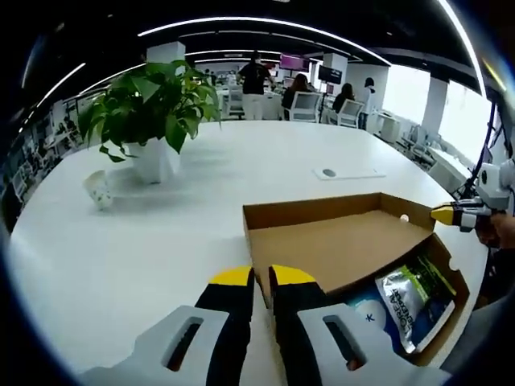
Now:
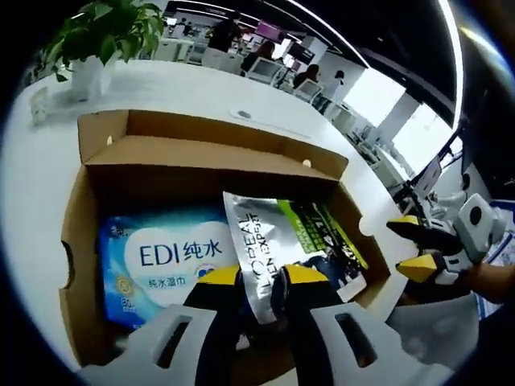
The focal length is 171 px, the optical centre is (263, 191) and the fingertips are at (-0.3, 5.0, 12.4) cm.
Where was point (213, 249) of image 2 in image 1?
[370, 319]
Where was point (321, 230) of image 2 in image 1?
[427, 278]
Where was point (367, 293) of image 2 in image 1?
[455, 313]
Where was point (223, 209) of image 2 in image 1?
[377, 292]
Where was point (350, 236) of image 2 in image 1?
[443, 273]
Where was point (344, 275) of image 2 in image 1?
[443, 306]
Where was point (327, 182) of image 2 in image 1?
[427, 239]
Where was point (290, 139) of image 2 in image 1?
[384, 195]
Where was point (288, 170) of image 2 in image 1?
[405, 243]
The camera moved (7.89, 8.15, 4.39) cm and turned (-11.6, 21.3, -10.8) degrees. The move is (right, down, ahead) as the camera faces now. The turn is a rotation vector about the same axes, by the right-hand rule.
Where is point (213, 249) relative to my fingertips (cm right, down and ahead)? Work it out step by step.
Same point in image 1: (370, 319)
Lens distortion: too large to triangulate
Estimated depth ≈ 13.7 cm
Right of the camera ≈ -4.3 cm
Down from the camera ≈ 5.0 cm
Offset = (right, down, depth) - fingertips = (-4.3, 5.0, 13.7) - (-0.3, 5.0, 12.4) = (-4.0, 0.0, 1.3) cm
Between the fingers? maybe
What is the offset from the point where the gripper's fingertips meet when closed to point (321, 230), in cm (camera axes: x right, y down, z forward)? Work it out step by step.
Same point in image 1: (427, 278)
Lens distortion: too large to triangulate
Estimated depth ≈ 18.4 cm
Right of the camera ≈ 6.7 cm
Down from the camera ≈ 4.5 cm
Offset = (right, down, depth) - fingertips = (6.7, 4.5, 18.4) - (-0.3, 5.0, 12.4) = (7.0, -0.5, 6.0) cm
Between the fingers? no
